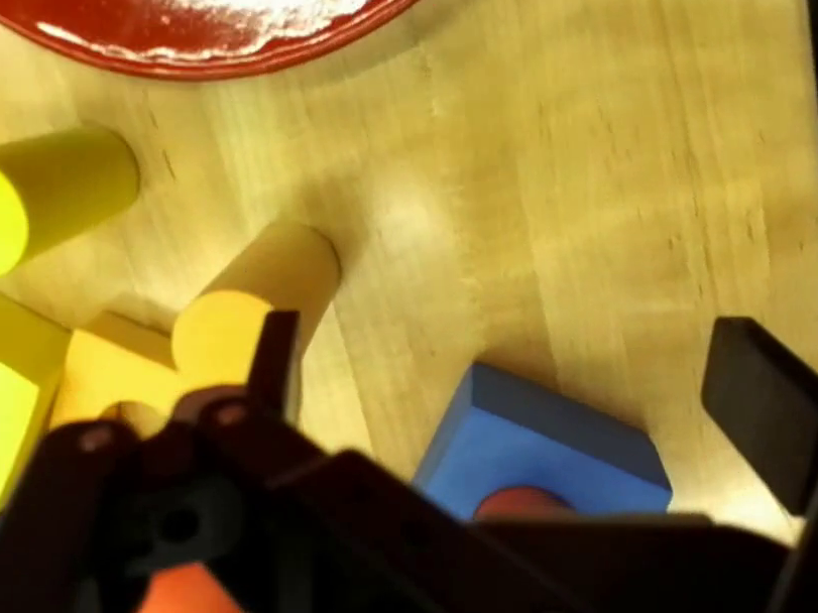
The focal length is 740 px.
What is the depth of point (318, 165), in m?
0.275
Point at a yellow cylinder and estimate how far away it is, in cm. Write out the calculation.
Location: (11, 197)
Edge pixels: (12, 143), (40, 252)
Size in the image = sqrt((40 - 12)^2 + (252 - 143)^2) = 113 px
Physical size: about 3.6 cm
Distance = focal length * physical size / size in the image = 740 * 3.6 / 113 = 23.6 cm
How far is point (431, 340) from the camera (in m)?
0.288
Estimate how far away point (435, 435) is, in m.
0.296
